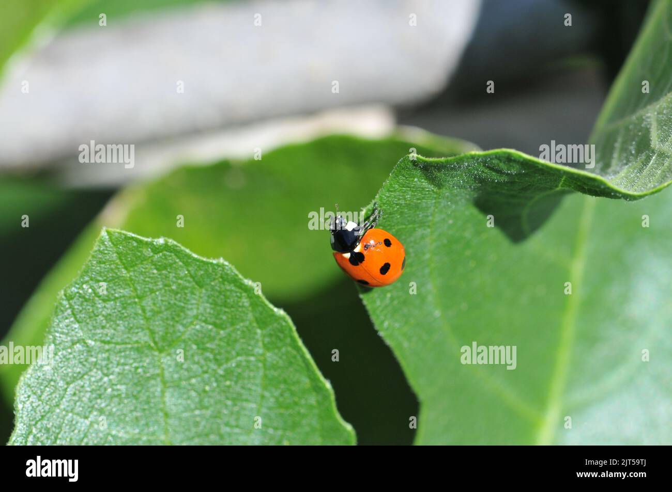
straight-line distance the green leaf seen at (171, 358) to the ladybug red shell seen at (367, 252): 2.0 cm
far object point (444, 343) vs point (369, 82): point (369, 82)
distant one of point (522, 83), the green leaf seen at (171, 358): point (522, 83)
